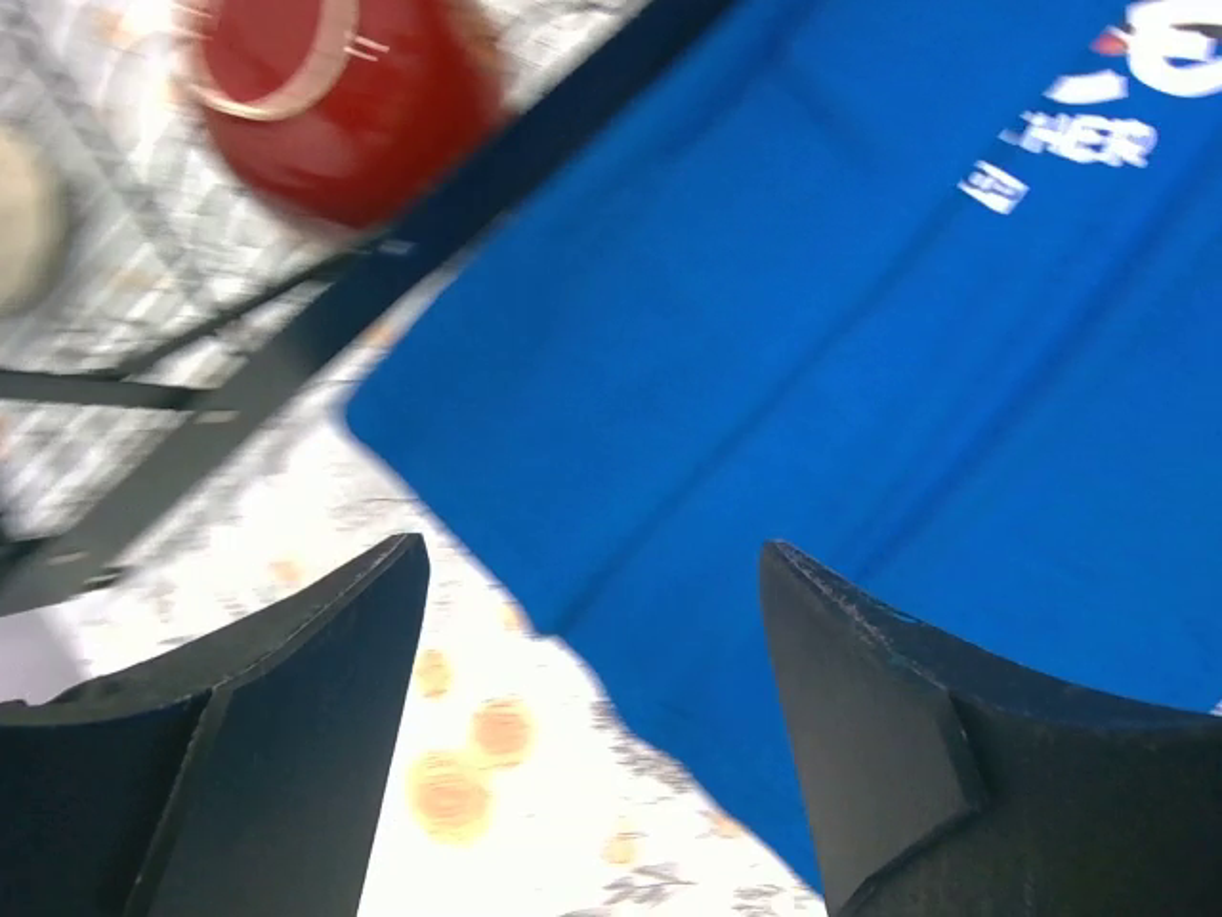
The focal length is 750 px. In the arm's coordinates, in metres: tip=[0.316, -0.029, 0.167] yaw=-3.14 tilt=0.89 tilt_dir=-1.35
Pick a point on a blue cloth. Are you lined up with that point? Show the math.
Blue cloth: at (863, 300)
Going straight down, the gripper lands at: (692, 508)
Error right in the picture ≈ 0.061 m
Error up in the picture ≈ 0.076 m
Picture right, in the arm's axes = (cos(yaw), sin(yaw)) = (cos(-3.14), sin(-3.14)) = (-1.000, -0.002)
Picture up, in the arm's axes = (-sin(yaw), cos(yaw)) = (0.002, -1.000)
Move = error right × picture right + error up × picture up = 0.061 × (-1.000, -0.002) + 0.076 × (0.002, -1.000) = (-0.061, -0.076) m
Goal = tip + move = (0.316, -0.029) + (-0.061, -0.076) = (0.255, -0.105) m
Distance to move = √((-0.061)² + (-0.076)²) = 0.097 m
Lined up (within 0.02 m)? 0.097 ≥ 0.02, so no
